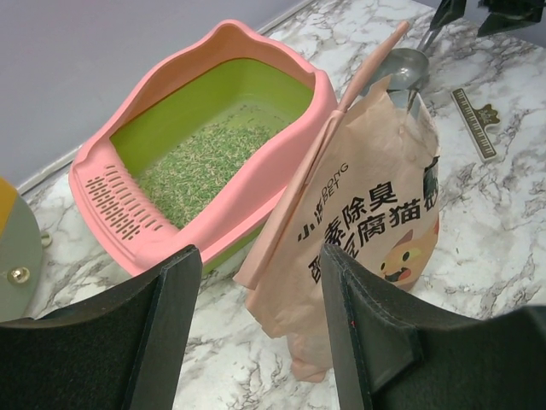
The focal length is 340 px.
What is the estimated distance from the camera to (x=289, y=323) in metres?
0.230

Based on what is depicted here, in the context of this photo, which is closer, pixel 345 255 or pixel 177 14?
pixel 345 255

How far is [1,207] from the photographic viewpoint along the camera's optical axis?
0.424 metres

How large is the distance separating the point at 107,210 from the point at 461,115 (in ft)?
1.779

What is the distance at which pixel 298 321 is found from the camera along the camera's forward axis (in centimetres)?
23.4

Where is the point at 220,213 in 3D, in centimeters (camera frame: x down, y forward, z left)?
(0.4, 36.7, 6.1)

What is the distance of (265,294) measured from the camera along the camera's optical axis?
203 millimetres

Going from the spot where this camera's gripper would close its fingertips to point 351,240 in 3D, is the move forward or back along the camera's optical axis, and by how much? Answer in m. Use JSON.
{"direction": "forward", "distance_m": 0.115}

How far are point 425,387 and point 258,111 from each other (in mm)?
580

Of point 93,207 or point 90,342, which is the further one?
point 93,207

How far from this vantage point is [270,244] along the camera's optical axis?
0.187 metres

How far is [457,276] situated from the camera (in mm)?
409

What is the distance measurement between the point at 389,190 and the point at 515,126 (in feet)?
1.287

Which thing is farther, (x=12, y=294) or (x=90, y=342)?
(x=12, y=294)

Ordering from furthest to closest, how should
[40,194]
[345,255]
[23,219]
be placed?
[40,194] > [23,219] > [345,255]

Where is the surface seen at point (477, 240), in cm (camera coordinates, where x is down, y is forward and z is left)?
(4.0, 42.8, -26.0)

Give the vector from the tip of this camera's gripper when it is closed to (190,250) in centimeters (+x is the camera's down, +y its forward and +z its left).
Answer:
(-0.2, -1.7, 2.7)

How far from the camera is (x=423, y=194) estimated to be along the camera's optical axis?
26.7 centimetres

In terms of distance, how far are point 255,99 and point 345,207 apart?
41.2 cm

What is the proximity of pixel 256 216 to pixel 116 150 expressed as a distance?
24.7cm

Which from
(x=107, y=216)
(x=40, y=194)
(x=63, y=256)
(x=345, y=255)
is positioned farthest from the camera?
(x=40, y=194)

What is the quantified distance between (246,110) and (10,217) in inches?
15.28

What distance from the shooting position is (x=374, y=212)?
0.873 ft

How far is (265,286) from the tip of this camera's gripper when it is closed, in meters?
0.058

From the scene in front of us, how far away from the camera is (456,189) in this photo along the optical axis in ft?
1.539

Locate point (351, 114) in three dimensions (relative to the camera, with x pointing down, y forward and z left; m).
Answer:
(-0.061, 0.214, -0.048)

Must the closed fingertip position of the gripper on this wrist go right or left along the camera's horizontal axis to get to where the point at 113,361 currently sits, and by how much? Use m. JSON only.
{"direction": "left", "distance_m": 0.026}
